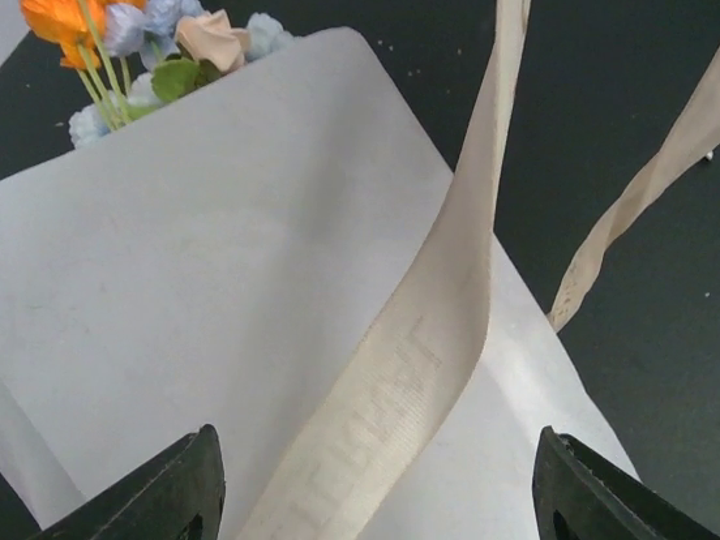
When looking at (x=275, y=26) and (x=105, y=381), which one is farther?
(x=275, y=26)

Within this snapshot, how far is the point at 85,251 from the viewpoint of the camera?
182 mm

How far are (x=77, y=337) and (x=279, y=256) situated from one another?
0.245 ft

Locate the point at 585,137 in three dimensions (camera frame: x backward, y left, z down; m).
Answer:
(-0.323, -0.144, -0.085)

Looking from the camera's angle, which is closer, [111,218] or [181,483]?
[181,483]

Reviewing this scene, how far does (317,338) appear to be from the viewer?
194 mm

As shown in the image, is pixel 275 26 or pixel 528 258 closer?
pixel 528 258

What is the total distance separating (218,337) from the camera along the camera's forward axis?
18.4 cm

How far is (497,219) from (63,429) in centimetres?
24.3

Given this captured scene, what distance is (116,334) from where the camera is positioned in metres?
0.175

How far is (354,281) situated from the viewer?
205 mm

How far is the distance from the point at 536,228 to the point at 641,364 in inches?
3.74

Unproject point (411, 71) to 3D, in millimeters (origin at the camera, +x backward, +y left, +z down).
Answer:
(-399, -40, -154)

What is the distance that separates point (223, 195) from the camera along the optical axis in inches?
8.00

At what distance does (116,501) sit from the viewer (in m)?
0.065

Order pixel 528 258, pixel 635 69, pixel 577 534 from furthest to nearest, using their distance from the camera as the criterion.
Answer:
1. pixel 635 69
2. pixel 528 258
3. pixel 577 534

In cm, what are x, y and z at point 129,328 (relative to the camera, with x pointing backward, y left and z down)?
(-17.7, 7.9, 2.0)

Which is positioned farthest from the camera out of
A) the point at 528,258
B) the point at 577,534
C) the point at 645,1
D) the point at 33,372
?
the point at 645,1

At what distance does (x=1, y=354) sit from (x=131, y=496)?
0.126m

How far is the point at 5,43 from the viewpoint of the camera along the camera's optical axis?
57.8 centimetres

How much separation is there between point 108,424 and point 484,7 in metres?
0.409

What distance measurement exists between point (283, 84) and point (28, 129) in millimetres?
393

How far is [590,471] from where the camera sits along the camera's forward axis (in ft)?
0.236
